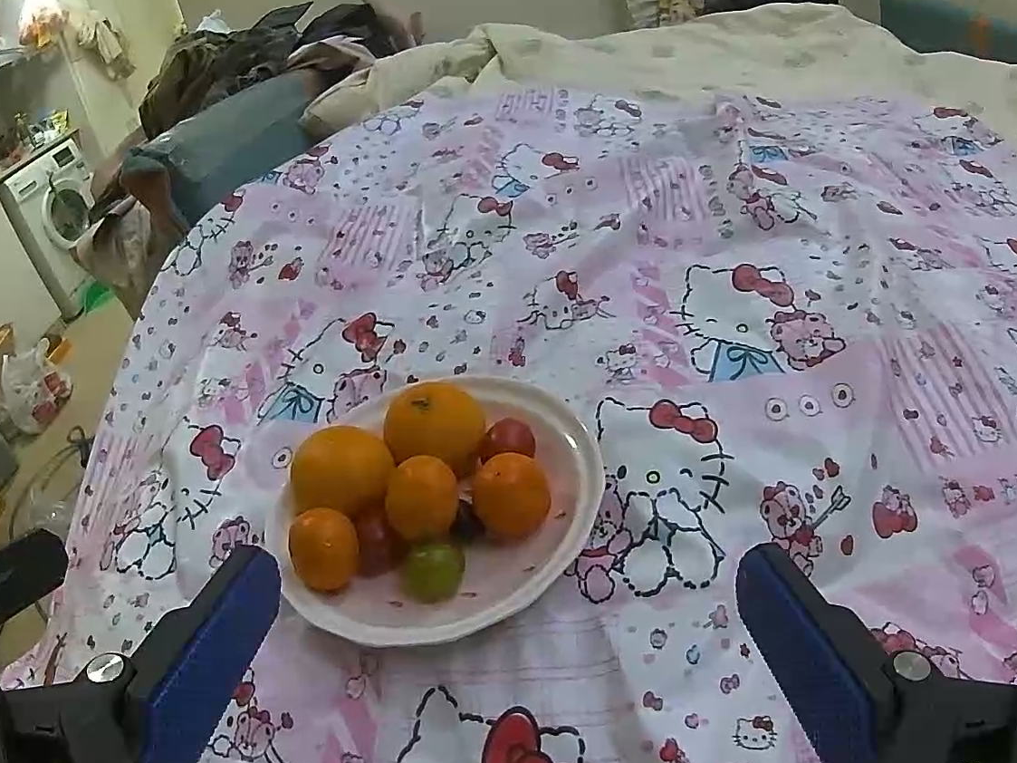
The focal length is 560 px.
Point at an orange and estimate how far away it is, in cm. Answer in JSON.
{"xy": [512, 489], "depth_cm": 28.5}
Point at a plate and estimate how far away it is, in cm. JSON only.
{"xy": [567, 439], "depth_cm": 32.3}
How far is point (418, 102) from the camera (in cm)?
77.7
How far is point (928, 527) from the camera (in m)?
0.23
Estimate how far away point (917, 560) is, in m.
0.22
